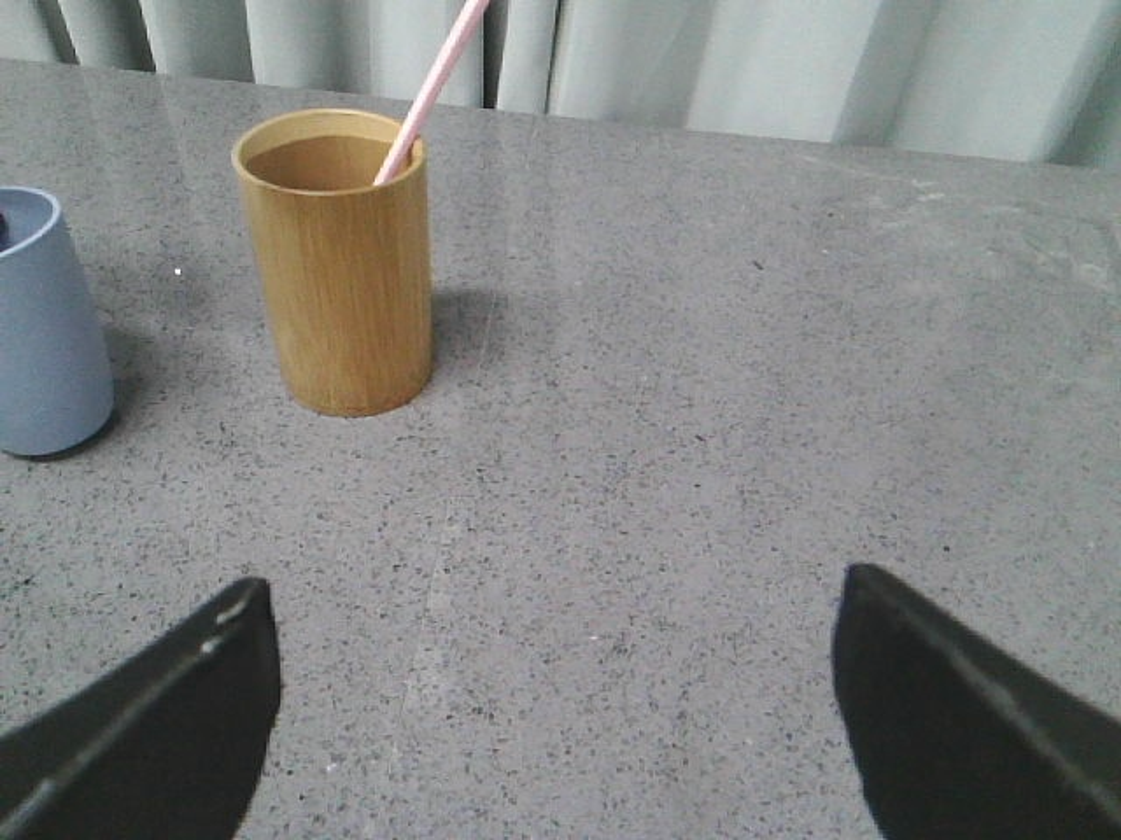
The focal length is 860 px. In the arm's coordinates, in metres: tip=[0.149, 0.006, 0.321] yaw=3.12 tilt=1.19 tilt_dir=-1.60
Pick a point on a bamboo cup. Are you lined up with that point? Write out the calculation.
Bamboo cup: pixel (340, 244)
Spot straight below the gripper: below the picture
Offset right in the picture ≈ -0.093 m
Offset up in the picture ≈ 0.250 m
Picture right, in the arm's axes = (cos(yaw), sin(yaw)) = (cos(3.12), sin(3.12)) = (-1.000, 0.022)
Picture up, in the arm's axes = (-sin(yaw), cos(yaw)) = (-0.022, -1.000)
Move = offset right × picture right + offset up × picture up = -0.093 × (-1.000, 0.022) + 0.250 × (-0.022, -1.000) = (0.087, -0.252) m
Target = tip + move = (0.149, 0.006) + (0.087, -0.252) = (0.236, -0.246) m
Length of the move = √(0.087² + (-0.252)²) = 0.267 m
Lined up (within 0.02 m)? 0.267 ≥ 0.02, so no
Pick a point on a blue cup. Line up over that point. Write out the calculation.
Blue cup: pixel (56, 380)
Spot straight below the gripper: below the picture
Offset right in the picture ≈ -0.217 m
Offset up in the picture ≈ 0.217 m
Picture right, in the arm's axes = (cos(yaw), sin(yaw)) = (cos(3.12), sin(3.12)) = (-1.000, 0.022)
Picture up, in the arm's axes = (-sin(yaw), cos(yaw)) = (-0.022, -1.000)
Move = offset right × picture right + offset up × picture up = -0.217 × (-1.000, 0.022) + 0.217 × (-0.022, -1.000) = (0.212, -0.222) m
Target = tip + move = (0.149, 0.006) + (0.212, -0.222) = (0.361, -0.216) m
Length of the move = √(0.212² + (-0.222)²) = 0.307 m
Lined up before moving (within 0.02 m)? 0.307 ≥ 0.02, so no
